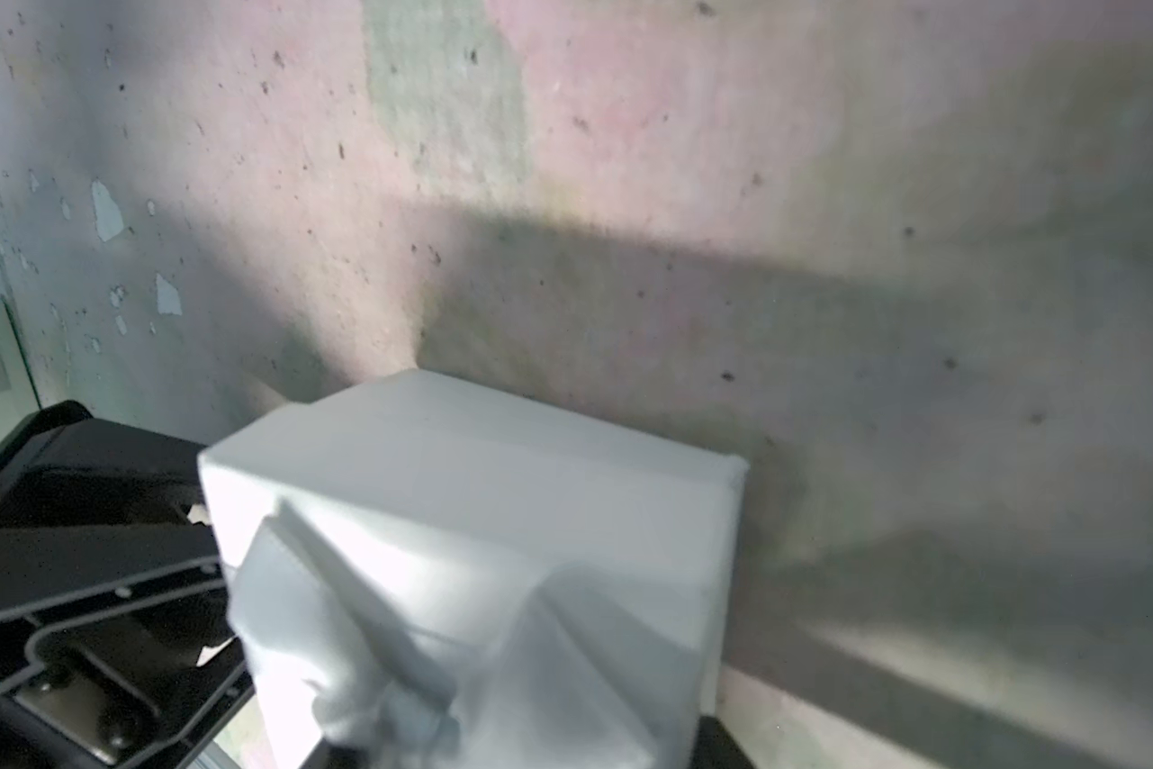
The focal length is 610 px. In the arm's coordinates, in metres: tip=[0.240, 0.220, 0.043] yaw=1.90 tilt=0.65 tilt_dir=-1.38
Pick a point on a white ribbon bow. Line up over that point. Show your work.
White ribbon bow: at (548, 709)
Going straight down, the gripper lands at: (511, 744)
Error right in the image ≈ 0.013 m
Error up in the image ≈ 0.024 m
Image right, in the arm's axes = (cos(yaw), sin(yaw)) = (cos(1.90), sin(1.90)) = (-0.323, 0.946)
Image up, in the arm's axes = (-sin(yaw), cos(yaw)) = (-0.946, -0.323)
Move = error right * image right + error up * image up = 0.013 * (-0.323, 0.946) + 0.024 * (-0.946, -0.323) = (-0.027, 0.005) m
Target = tip + move = (0.240, 0.220) + (-0.027, 0.005) = (0.213, 0.225) m
Length of the move = sqrt((-0.027)^2 + 0.005^2) = 0.027 m
Lined up already (within 0.02 m)? 0.027 >= 0.02, so no
